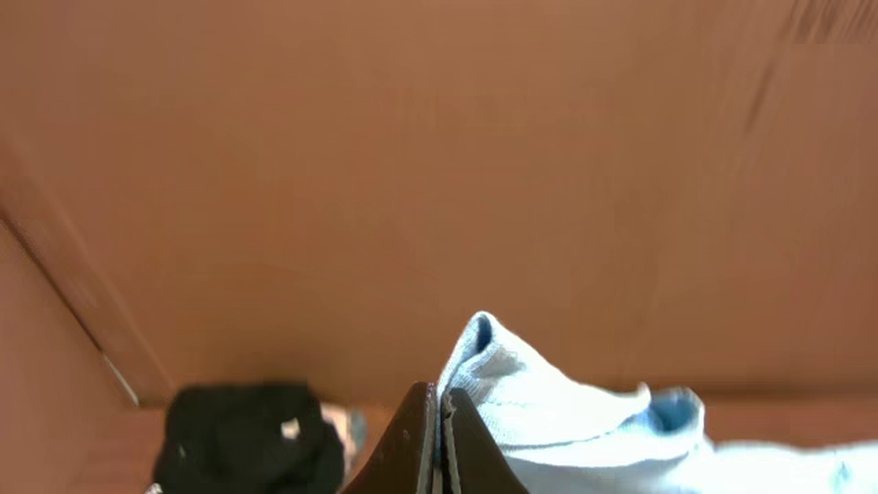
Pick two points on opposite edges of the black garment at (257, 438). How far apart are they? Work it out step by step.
Physical size ≈ 24.1 cm
Edge pixels: (165, 438), (338, 438)
Size in the image = 338 - 165 = 173 px
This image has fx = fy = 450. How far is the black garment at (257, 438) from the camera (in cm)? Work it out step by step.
Distance from the camera = focal length · physical size / size in the image = 450 · 24.1 / 173 = 62.7 cm
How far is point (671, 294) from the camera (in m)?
0.70
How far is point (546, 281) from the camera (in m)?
0.66
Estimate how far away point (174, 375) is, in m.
0.76
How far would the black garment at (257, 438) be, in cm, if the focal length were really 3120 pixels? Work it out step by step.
Distance from the camera = focal length · physical size / size in the image = 3120 · 24.1 / 173 = 434.6 cm
